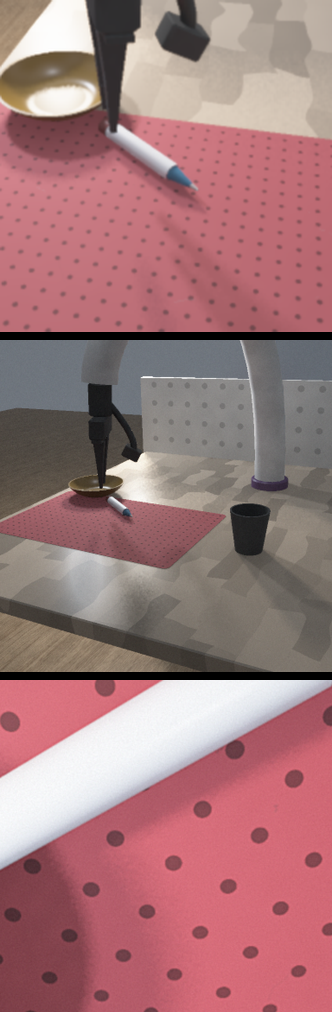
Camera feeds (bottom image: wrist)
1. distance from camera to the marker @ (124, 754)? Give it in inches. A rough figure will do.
Roughly 4 inches from the viewpoint.
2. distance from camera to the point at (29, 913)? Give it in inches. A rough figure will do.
Roughly 5 inches from the viewpoint.
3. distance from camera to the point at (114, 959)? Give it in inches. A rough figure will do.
Roughly 6 inches from the viewpoint.
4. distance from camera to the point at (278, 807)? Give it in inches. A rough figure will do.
Roughly 5 inches from the viewpoint.
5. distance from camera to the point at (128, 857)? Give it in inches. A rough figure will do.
Roughly 5 inches from the viewpoint.
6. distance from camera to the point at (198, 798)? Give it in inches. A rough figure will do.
Roughly 5 inches from the viewpoint.
